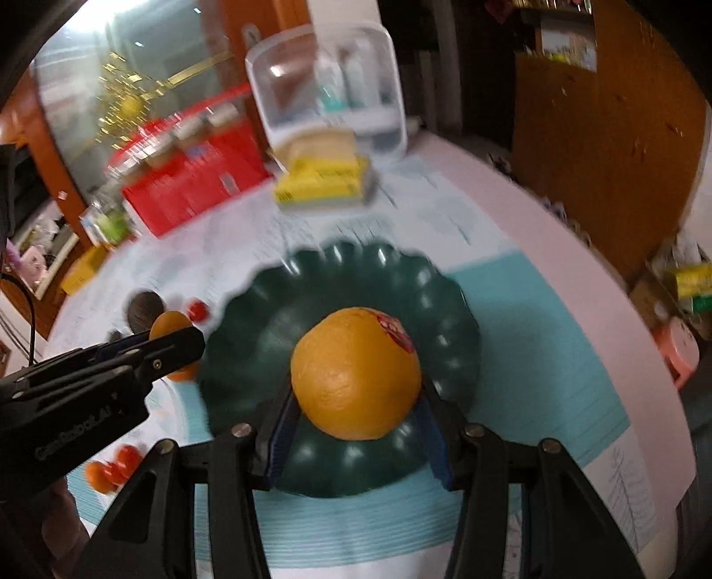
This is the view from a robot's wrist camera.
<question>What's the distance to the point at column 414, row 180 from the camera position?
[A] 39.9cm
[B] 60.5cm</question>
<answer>[A]</answer>
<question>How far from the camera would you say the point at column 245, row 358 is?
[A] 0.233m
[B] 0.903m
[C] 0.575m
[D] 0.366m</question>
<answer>[A]</answer>
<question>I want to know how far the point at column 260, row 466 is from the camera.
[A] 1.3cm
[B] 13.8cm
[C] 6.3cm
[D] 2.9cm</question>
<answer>[C]</answer>
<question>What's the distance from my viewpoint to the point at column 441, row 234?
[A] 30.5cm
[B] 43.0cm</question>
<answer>[A]</answer>
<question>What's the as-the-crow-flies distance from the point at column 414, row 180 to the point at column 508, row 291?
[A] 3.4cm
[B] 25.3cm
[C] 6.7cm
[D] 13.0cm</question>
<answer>[B]</answer>
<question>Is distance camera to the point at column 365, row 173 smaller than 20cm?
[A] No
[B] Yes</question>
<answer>[A]</answer>
